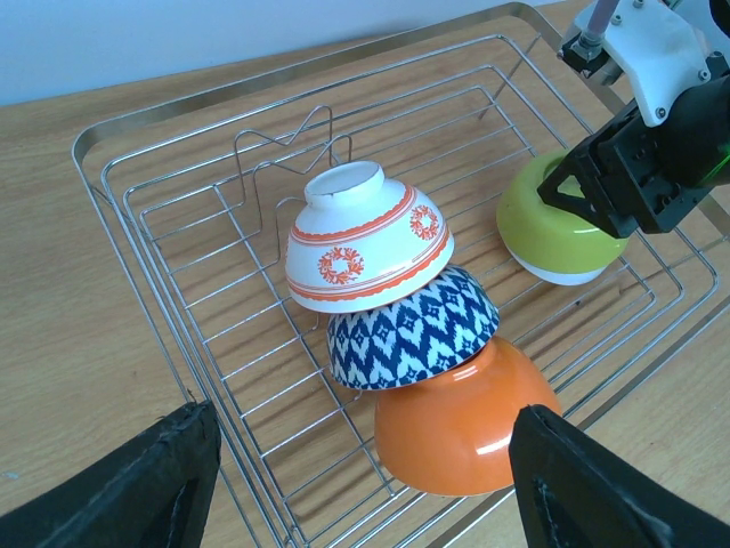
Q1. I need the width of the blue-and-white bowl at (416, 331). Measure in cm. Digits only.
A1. 4.4

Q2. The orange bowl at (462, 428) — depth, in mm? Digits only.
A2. 231

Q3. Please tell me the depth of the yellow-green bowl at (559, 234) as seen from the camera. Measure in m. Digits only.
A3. 0.336

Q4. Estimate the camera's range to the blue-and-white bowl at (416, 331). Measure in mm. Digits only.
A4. 244

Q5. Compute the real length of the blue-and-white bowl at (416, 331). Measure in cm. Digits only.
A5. 10.5

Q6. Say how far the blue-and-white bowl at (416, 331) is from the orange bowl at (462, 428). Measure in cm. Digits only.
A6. 5.5

